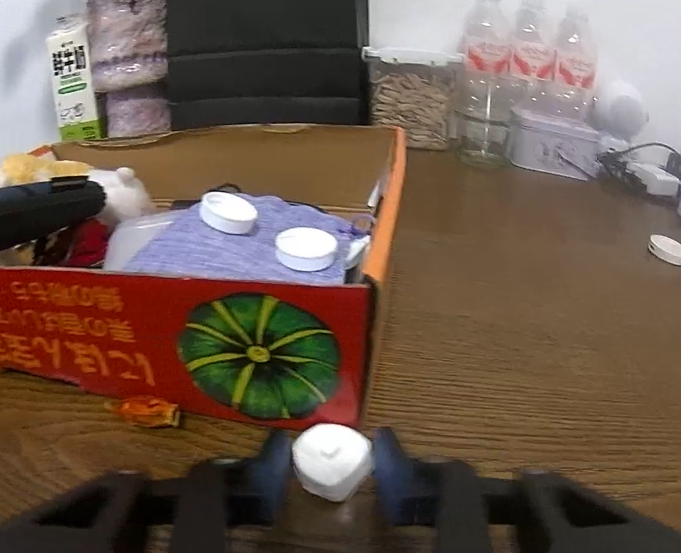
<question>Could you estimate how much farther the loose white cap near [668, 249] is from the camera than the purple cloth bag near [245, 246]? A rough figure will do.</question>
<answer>About 10 cm</answer>
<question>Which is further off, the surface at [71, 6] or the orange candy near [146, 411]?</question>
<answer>The surface at [71, 6]</answer>
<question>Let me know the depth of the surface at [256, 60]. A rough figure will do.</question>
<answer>About 53 cm</answer>
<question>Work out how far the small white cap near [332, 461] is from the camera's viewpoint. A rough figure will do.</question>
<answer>About 15 cm</answer>
